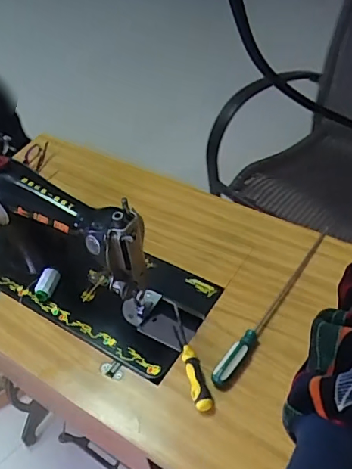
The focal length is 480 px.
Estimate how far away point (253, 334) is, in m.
0.664
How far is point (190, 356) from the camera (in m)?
0.626
